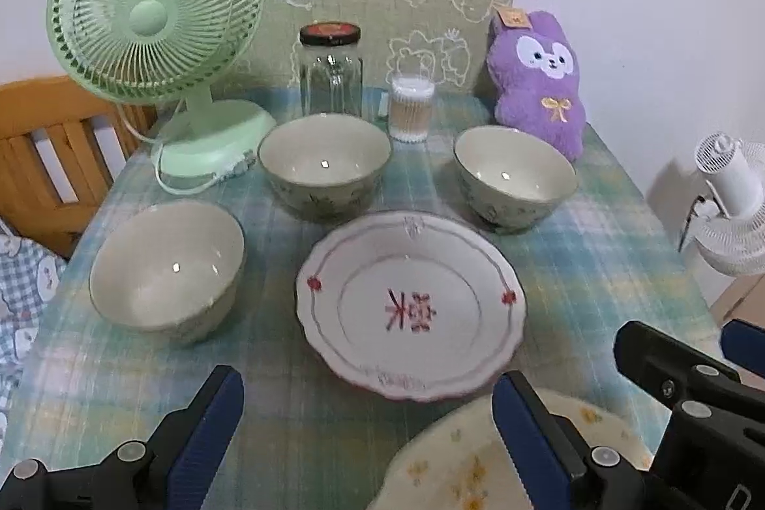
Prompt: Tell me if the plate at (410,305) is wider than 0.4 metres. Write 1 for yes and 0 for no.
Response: 0

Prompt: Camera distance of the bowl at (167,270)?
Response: 0.306 metres.

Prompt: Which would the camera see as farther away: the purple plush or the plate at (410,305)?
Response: The purple plush.

